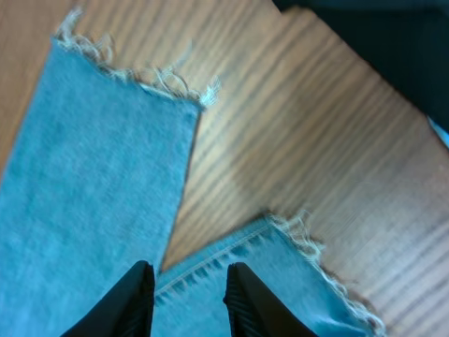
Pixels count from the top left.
tip-to-frayed hem seen at column 96, row 51 offset (mm) = 67 to the left, 57 up, 158 forward
tip-to-dark garment seen at column 421, row 38 offset (mm) = 122 to the right, 67 up, 101 forward
the denim seen at column 82, row 214 lateral position vs fingertips (mm) = 87 to the left
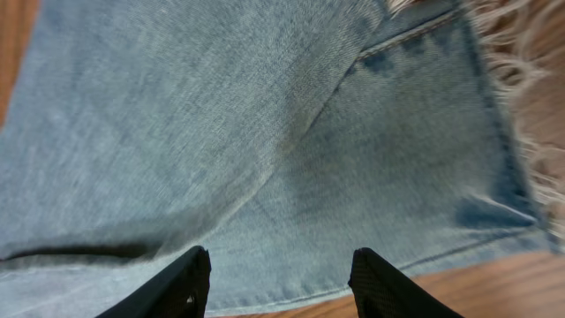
tip-to-denim offset (mm) = 1 to the left, 22 up, 68 forward
